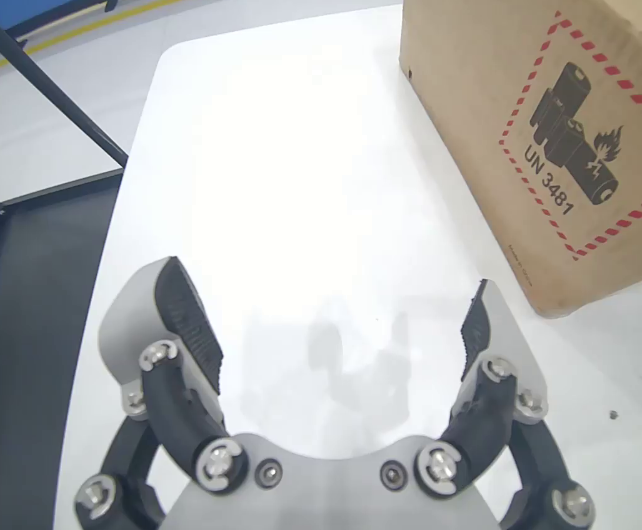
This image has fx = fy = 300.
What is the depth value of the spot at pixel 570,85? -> 12.8 centimetres.
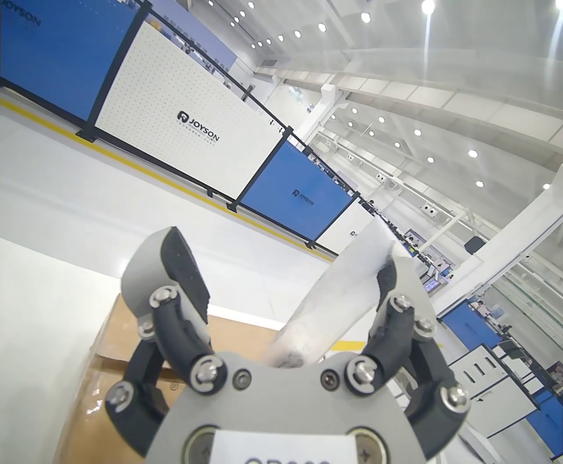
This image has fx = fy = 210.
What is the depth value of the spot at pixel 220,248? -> 189.0 centimetres.
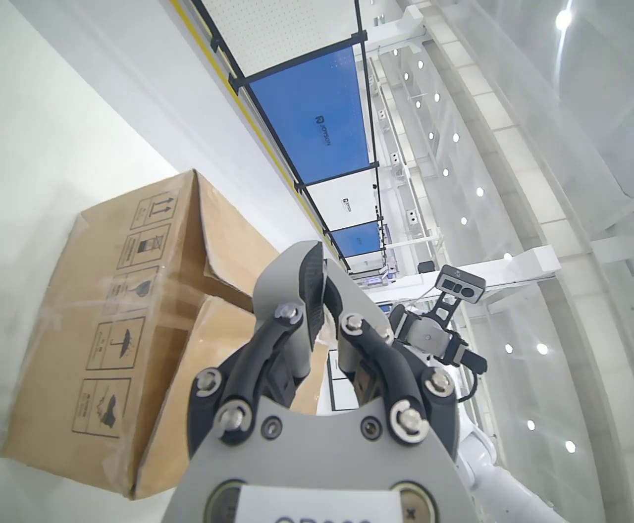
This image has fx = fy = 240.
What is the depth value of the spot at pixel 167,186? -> 21.3 centimetres.
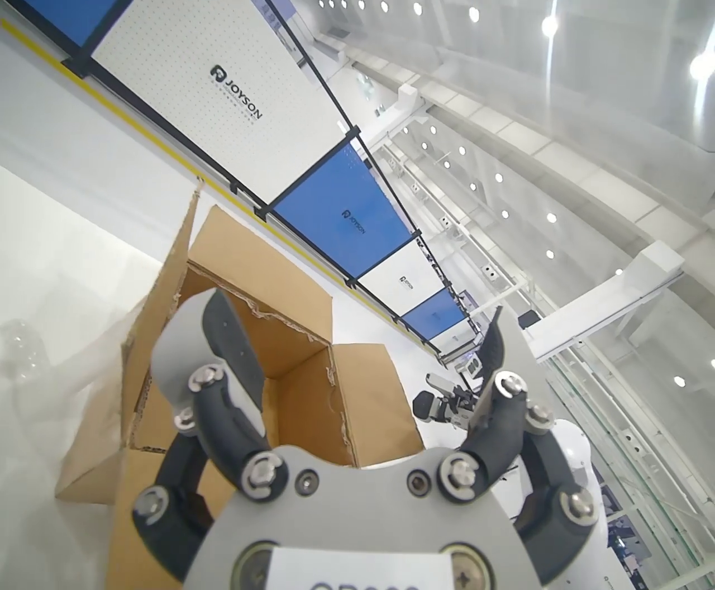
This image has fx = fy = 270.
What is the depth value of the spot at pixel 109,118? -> 145.2 centimetres.
